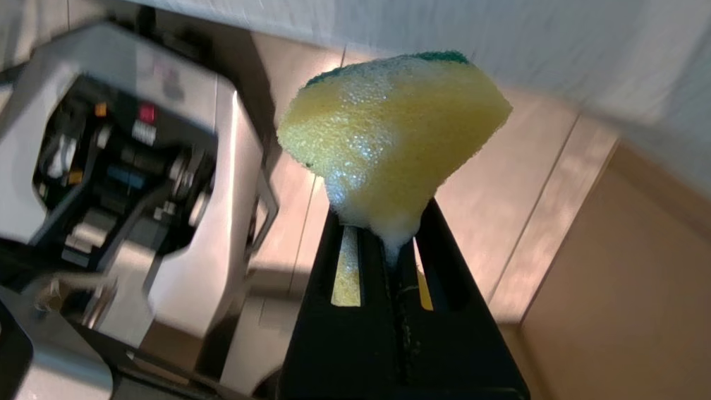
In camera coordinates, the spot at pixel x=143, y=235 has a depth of 100.8 centimeters.
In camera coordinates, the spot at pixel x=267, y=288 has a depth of 130.1 centimeters.
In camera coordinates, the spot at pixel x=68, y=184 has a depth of 89.7 centimeters.
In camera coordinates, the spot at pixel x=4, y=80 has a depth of 80.3 centimeters.
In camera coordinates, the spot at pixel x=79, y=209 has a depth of 82.0 centimeters.
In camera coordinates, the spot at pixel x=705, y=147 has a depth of 22.2 centimeters.
